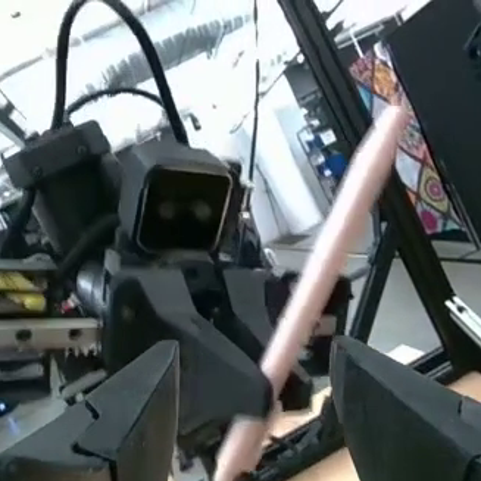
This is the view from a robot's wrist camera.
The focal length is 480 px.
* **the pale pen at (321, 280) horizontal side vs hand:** Right
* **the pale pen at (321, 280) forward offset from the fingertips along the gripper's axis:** 4.1 centimetres
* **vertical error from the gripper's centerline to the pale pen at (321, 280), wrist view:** Up 0.2 centimetres
